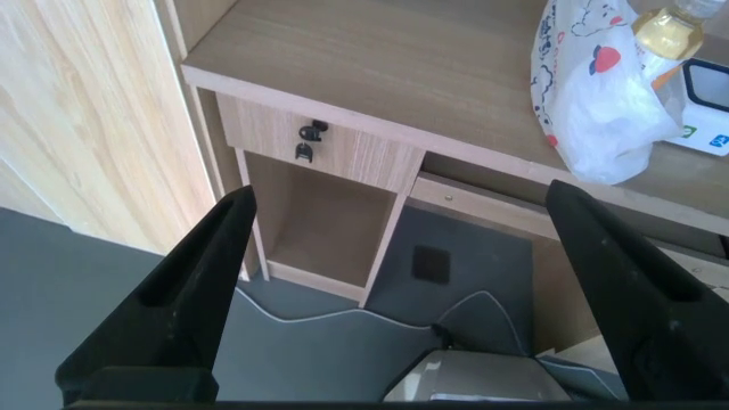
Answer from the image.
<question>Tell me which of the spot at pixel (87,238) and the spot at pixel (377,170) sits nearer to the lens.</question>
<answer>spot at pixel (377,170)</answer>
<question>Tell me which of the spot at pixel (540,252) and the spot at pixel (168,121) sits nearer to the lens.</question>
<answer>spot at pixel (168,121)</answer>
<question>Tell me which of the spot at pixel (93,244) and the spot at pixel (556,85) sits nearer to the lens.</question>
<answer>spot at pixel (556,85)</answer>
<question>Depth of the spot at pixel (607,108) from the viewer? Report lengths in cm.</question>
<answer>37.3</answer>
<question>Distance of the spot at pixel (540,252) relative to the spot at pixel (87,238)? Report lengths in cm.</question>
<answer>135.5</answer>
